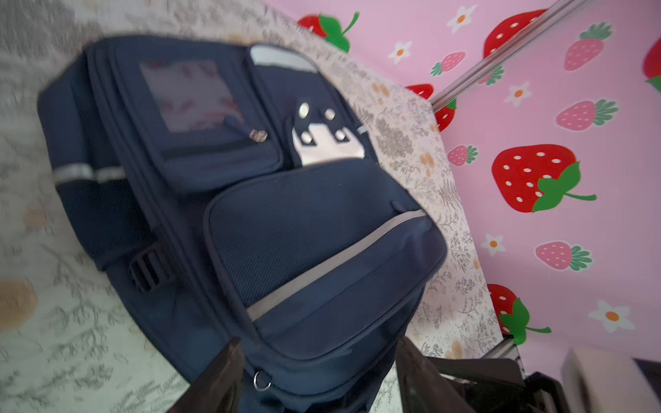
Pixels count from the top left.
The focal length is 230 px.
Is the bag at (251, 231) to the gripper's left or to its right?

left

How far does the hand have to reach forward to get level with the bag at (251, 231)? Use m. Digits only.

0.106

